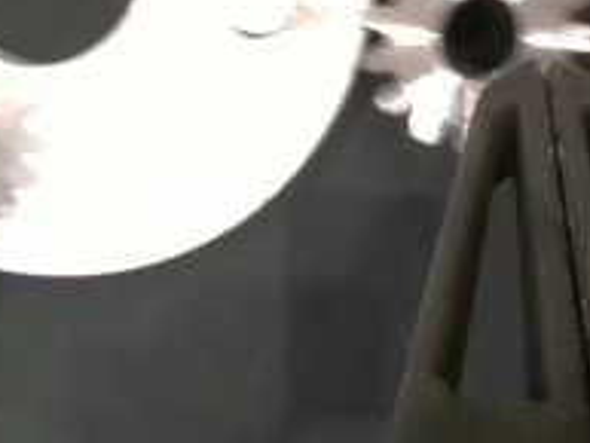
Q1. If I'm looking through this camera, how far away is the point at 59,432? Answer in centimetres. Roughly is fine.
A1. about 24 cm

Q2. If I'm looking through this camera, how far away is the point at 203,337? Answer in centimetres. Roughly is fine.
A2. about 22 cm

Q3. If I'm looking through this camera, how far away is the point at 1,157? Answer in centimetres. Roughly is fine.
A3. about 21 cm

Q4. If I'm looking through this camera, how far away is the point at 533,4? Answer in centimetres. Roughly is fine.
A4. about 16 cm

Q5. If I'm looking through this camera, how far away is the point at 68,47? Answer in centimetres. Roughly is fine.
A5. about 21 cm

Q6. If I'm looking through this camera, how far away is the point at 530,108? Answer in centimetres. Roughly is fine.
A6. about 11 cm

